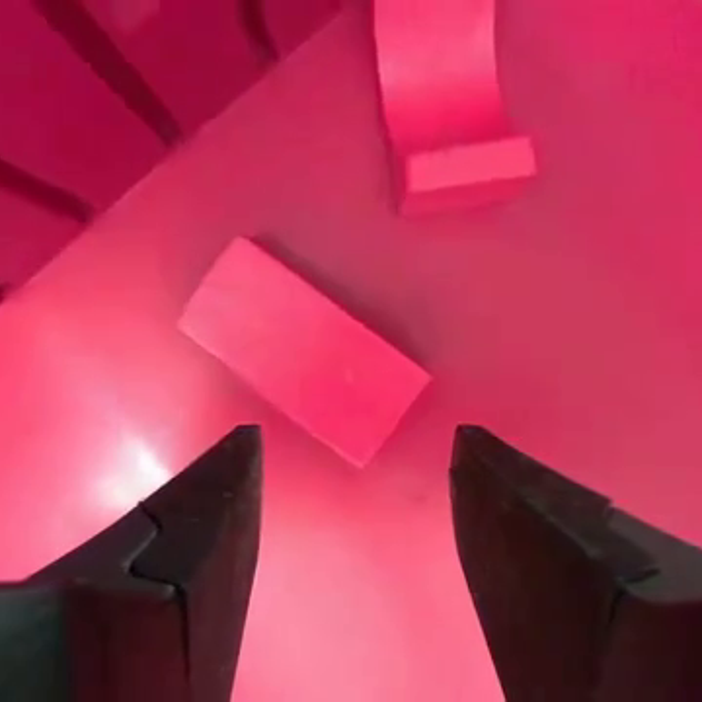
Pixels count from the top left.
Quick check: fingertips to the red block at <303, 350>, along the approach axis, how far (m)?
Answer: ~0.054 m
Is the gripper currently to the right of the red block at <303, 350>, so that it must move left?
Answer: yes
